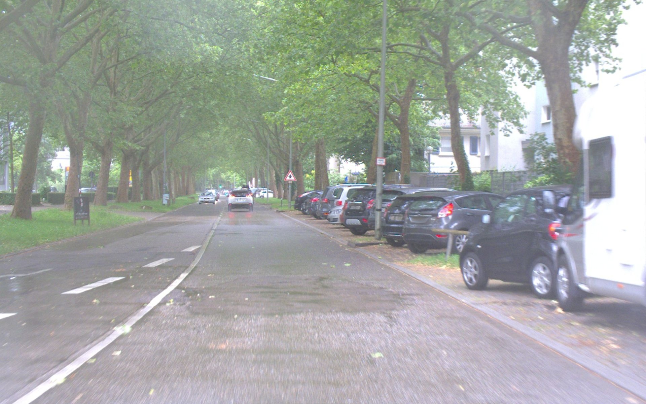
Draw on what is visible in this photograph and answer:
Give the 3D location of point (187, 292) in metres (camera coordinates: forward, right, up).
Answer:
(17.51, -2.03, -1.42)

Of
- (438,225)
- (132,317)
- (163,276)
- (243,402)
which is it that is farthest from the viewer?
(438,225)

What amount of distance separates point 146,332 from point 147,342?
64cm

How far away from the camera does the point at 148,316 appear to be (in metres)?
14.2

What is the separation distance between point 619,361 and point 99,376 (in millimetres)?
4616

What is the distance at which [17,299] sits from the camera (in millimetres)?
16762

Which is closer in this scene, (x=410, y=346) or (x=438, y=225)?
(x=410, y=346)

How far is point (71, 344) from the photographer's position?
38.8ft

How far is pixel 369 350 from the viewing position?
37.1 ft

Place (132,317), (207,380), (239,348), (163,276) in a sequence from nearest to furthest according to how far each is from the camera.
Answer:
1. (207,380)
2. (239,348)
3. (132,317)
4. (163,276)

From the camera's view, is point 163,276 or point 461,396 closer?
point 461,396

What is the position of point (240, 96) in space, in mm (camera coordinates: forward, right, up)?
(78216, -5489, 6857)

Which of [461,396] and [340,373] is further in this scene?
[340,373]

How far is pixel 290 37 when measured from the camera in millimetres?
40706

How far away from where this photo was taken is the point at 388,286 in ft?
61.4

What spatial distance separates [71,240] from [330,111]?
1184 inches

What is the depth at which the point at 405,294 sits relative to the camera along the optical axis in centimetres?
1744

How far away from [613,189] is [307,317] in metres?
4.04

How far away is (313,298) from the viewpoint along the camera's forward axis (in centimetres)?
1614

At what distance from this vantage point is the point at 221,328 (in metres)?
13.0

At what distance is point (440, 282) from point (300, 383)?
10410 mm

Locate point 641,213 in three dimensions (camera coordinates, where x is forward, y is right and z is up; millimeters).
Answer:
(11380, 3161, -152)

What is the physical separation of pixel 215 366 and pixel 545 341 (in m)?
3.81
